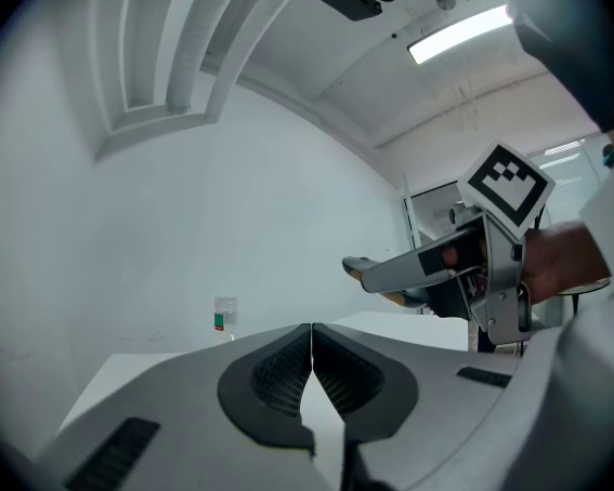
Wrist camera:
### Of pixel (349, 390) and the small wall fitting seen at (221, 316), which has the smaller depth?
Pixel (349, 390)

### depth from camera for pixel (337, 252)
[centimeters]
120.0 cm

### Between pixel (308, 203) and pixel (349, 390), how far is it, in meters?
1.108 m

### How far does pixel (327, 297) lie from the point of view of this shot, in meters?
1.048 m

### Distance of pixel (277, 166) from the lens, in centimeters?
101.5 cm

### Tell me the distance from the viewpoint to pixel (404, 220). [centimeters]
242.4 cm

